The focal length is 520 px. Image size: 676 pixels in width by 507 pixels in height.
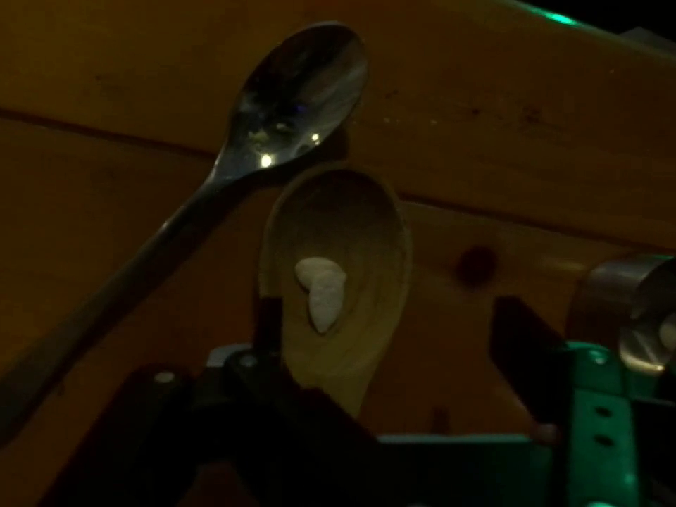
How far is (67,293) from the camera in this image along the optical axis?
0.529ft

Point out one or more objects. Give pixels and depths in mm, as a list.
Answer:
- metal measuring cup (609, 296): 211 mm
- metal spoon (300, 98): 168 mm
- wooden spoon (367, 233): 185 mm

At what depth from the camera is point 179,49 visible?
0.547 feet

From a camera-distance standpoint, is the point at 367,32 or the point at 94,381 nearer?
the point at 94,381

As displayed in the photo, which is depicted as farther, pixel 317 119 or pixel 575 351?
pixel 317 119

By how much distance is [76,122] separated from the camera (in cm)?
15.8

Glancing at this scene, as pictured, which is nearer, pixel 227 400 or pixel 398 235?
pixel 227 400

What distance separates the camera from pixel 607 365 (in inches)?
4.87

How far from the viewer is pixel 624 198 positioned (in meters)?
0.226

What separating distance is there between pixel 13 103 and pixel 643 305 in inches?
9.30

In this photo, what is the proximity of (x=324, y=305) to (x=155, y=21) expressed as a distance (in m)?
0.110

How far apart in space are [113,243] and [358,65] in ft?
0.320

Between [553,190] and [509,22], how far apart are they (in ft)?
0.221

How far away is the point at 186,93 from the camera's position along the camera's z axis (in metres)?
0.168

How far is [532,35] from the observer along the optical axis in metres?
0.207

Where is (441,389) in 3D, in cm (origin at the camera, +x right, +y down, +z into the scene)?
(4.1, 5.4, 20.7)

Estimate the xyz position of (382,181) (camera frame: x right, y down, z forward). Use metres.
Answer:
(0.015, -0.025, 0.181)

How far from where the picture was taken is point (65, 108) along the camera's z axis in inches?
6.19
